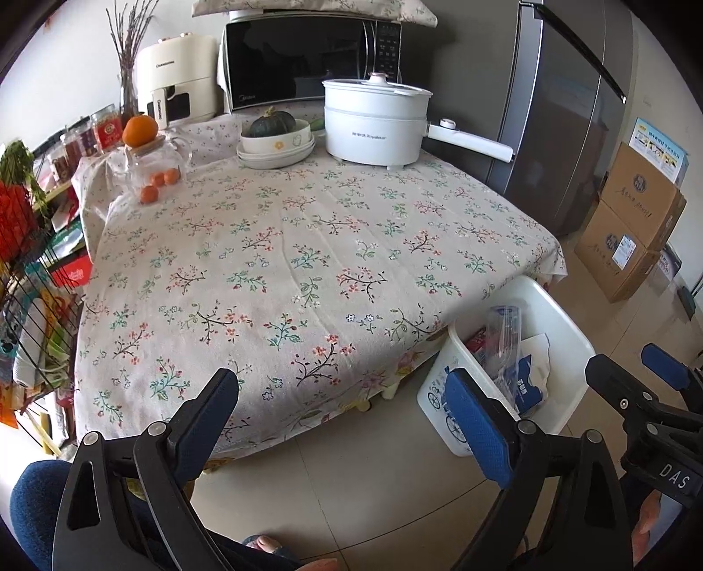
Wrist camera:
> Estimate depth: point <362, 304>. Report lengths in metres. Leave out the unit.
0.292
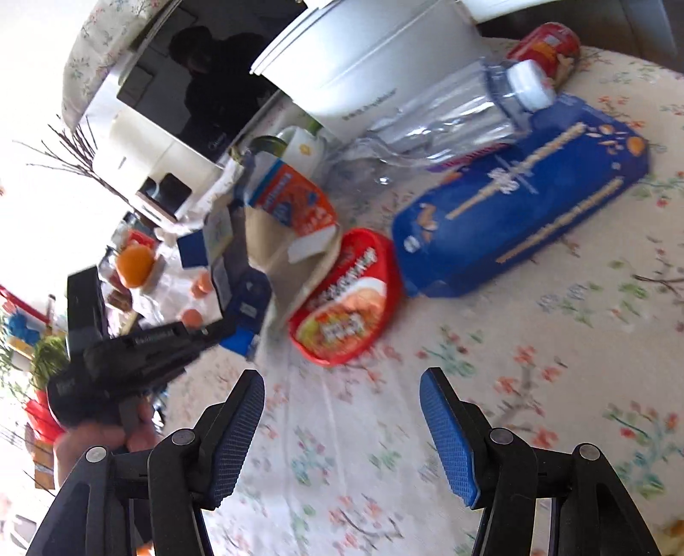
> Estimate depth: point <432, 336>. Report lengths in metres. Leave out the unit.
0.186
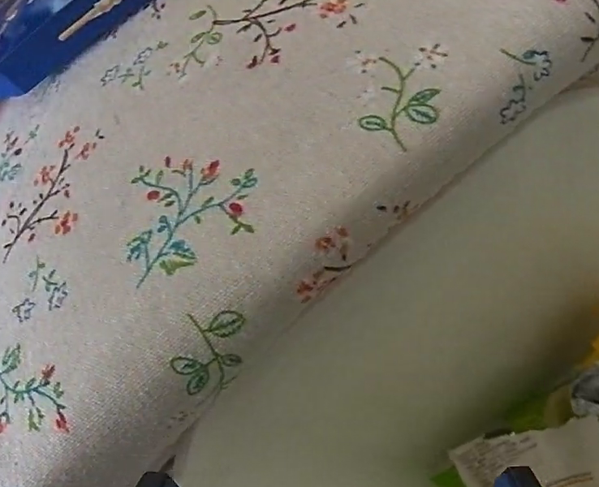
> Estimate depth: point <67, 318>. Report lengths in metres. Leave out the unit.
0.181
